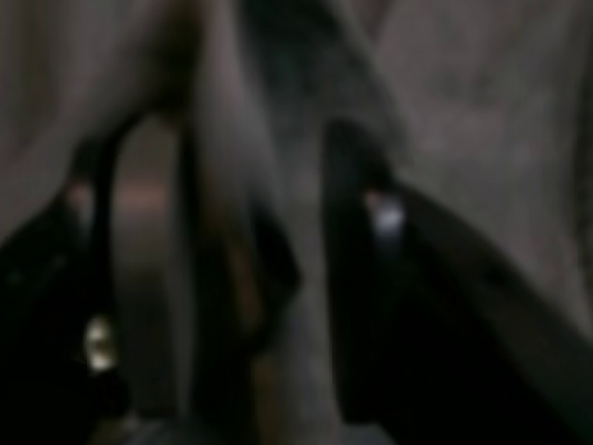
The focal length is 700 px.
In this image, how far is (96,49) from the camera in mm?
158

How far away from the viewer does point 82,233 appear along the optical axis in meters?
0.085

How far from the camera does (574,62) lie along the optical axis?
140mm

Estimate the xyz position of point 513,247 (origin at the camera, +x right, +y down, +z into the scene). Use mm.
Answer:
(42, 5, 140)

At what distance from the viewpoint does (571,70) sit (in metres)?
0.140

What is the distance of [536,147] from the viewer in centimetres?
14.1

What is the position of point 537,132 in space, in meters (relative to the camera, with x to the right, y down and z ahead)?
(0.047, -0.018, 0.142)

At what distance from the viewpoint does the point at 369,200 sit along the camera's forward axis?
0.089 m

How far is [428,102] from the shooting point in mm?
146

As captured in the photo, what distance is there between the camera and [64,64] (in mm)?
159

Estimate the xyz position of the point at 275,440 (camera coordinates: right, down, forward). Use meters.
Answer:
(-0.004, 0.038, 0.124)

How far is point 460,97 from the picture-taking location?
14.5cm
